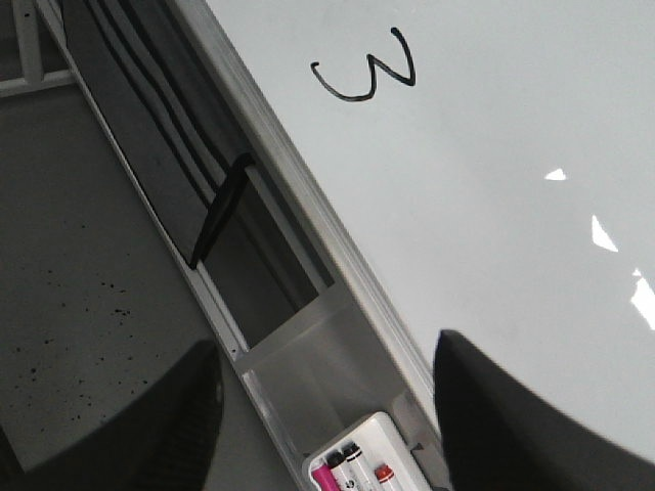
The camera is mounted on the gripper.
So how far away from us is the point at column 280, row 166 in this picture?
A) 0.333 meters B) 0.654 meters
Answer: A
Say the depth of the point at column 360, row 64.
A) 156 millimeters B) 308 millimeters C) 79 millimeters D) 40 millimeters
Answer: B
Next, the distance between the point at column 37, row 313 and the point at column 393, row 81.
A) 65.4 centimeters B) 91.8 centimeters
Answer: B
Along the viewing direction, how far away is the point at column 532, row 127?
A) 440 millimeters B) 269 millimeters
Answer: B
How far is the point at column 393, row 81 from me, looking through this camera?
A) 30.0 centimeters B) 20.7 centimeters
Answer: A
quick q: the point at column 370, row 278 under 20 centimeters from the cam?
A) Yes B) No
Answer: B
